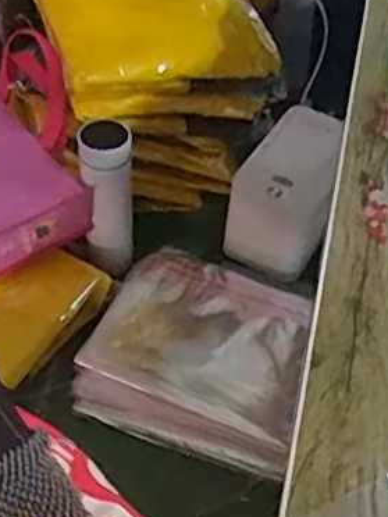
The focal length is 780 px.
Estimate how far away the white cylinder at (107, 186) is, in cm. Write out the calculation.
Edges: (106, 120), (108, 273)
True span ≈ 19.4 cm
Apparent span = √((108 − 106)² + (273 − 120)²) = 153 px
Depth = focal length × true span / apparent span = 780 × 19.4 / 153 = 98.9 cm
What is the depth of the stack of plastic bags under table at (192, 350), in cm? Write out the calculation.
Edges: (75, 356), (294, 428)
True span ≈ 28.9 cm
Apparent span = √((294 − 75)² + (428 − 356)²) = 231 px
Depth = focal length × true span / apparent span = 780 × 28.9 / 231 = 97.6 cm
